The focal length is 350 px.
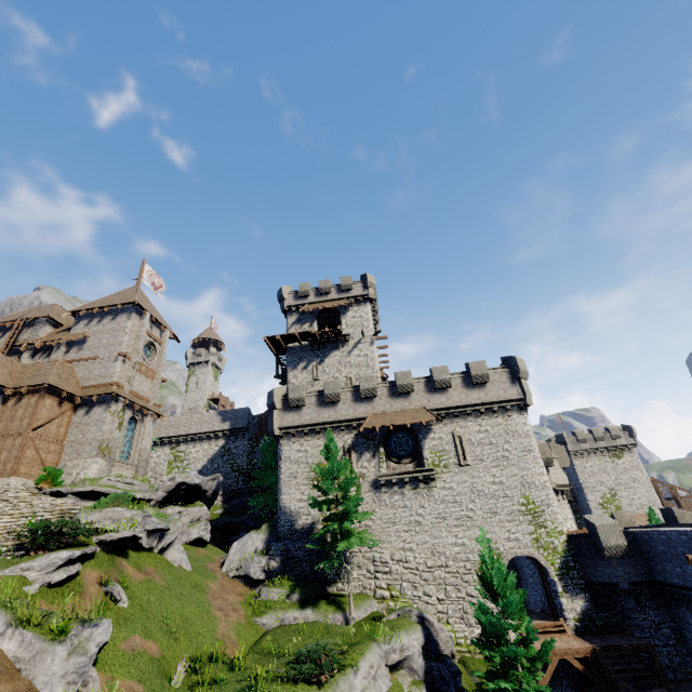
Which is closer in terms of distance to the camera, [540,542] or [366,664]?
[366,664]

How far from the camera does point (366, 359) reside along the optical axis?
36.6m

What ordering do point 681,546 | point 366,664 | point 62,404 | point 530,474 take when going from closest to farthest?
point 366,664 < point 681,546 < point 530,474 < point 62,404

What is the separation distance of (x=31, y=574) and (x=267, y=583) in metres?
12.3

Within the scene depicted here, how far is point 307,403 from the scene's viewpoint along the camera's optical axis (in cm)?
2891

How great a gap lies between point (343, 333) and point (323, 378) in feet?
18.4

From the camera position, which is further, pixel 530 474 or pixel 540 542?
pixel 530 474

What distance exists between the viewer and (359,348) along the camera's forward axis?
1468 inches

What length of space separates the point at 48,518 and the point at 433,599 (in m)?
21.4

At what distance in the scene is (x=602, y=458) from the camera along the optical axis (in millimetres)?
53156

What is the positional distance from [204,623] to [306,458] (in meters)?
12.0

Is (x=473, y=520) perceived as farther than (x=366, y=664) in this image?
Yes

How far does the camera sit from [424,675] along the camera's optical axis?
16.1 metres

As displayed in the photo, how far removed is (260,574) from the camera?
22.4m

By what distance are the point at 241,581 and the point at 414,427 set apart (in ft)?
52.2

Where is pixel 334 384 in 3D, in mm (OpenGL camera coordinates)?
(-946, -3200, -28844)

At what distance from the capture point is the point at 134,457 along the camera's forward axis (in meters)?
29.8

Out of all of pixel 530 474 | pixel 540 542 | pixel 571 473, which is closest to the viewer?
pixel 540 542

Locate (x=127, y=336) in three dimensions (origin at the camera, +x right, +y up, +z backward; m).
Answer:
(-19.79, 0.83, -31.27)

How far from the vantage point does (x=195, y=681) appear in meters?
13.0

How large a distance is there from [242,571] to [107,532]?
9778 mm

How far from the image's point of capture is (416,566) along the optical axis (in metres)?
22.6

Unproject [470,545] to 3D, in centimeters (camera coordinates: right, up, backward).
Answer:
(834, -1332, -2311)
